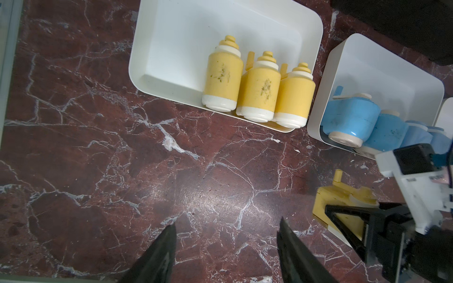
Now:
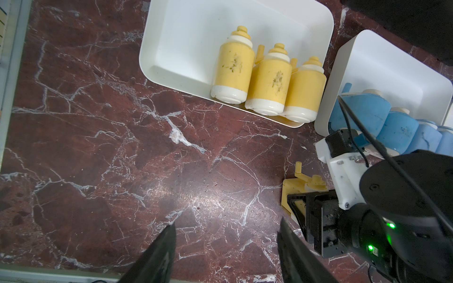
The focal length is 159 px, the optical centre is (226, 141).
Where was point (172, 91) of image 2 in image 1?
[164, 99]
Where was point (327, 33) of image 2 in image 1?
[317, 38]
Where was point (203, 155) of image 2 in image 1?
[196, 161]
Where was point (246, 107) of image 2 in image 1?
[237, 113]
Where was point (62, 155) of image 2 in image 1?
[56, 165]
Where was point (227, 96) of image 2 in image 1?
[216, 105]
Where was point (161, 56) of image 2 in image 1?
[152, 65]
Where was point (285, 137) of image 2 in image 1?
[278, 141]
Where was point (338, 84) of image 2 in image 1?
[329, 87]
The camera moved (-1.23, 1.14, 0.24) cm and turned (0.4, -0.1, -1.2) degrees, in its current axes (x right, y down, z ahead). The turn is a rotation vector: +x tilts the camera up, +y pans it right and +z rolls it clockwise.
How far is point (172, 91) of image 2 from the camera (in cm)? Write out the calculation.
Same point in image 1: (164, 99)
Lens distortion: small
Without the rotation = (164, 99) rotated by (-0.4, 0.1, 1.2) degrees = (165, 99)
Disparity in y = 99 − 91 = 8 px, too small to triangulate
Estimated depth ≈ 26.0 cm
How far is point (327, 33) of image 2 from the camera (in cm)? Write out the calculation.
Same point in image 1: (317, 38)
Lens distortion: small, but non-square pixels can throw off triangulation
Estimated depth ≈ 26.3 cm
